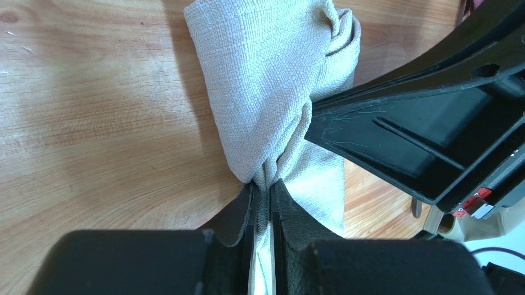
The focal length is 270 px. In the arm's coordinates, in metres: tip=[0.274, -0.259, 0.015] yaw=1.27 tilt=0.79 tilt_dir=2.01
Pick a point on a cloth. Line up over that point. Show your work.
Cloth: at (271, 80)
Going straight down, the gripper lands at: (256, 178)
Gap right in the picture ≈ -0.008 m (measured parallel to the ground, though from here the point appears right of the landing spot)
Gap up in the picture ≈ 0.058 m
Picture right, in the arm's axes = (cos(yaw), sin(yaw)) = (cos(1.27), sin(1.27)) = (0.296, 0.955)
Picture up, in the arm's axes = (-sin(yaw), cos(yaw)) = (-0.955, 0.296)
Move = gap right * picture right + gap up * picture up = -0.008 * (0.296, 0.955) + 0.058 * (-0.955, 0.296) = (-0.058, 0.010) m
New position = tip + move = (0.274, -0.259) + (-0.058, 0.010) = (0.216, -0.249) m
Length of the move = sqrt((-0.058)^2 + 0.010^2) = 0.059 m
Lined up already (within 0.02 m)? 0.059 >= 0.02, so no
